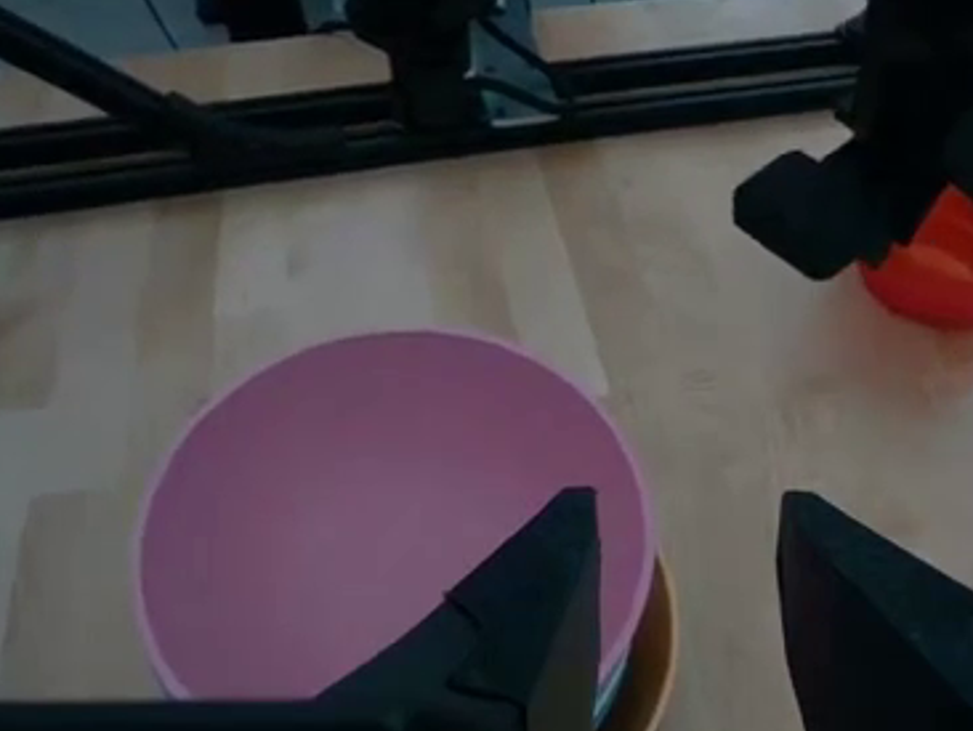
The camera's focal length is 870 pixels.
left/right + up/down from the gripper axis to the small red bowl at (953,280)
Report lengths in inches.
right by 7.3; down by 2.4
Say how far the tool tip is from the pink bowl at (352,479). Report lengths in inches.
8.9
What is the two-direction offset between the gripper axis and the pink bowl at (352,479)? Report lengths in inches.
left by 3.9; down by 3.4
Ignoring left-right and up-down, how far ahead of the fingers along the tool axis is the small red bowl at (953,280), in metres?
0.377
